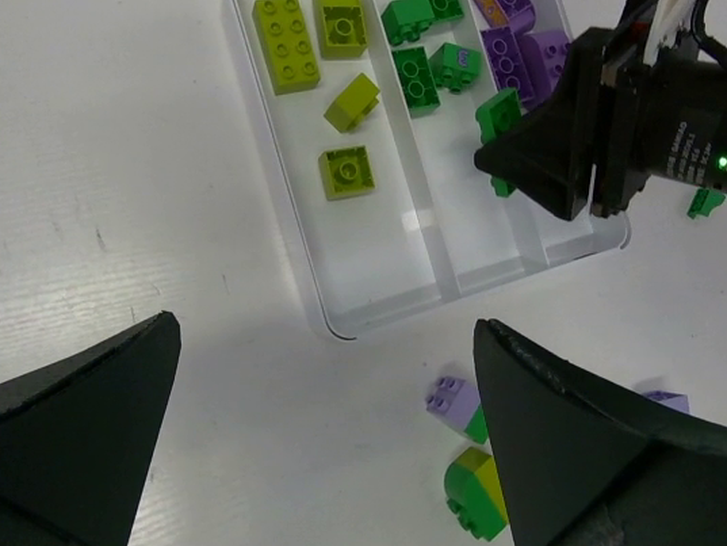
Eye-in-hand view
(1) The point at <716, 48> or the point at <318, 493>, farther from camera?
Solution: The point at <318, 493>.
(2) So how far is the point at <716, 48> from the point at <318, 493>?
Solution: About 35.1 cm.
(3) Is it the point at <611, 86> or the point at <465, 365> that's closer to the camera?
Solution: The point at <611, 86>.
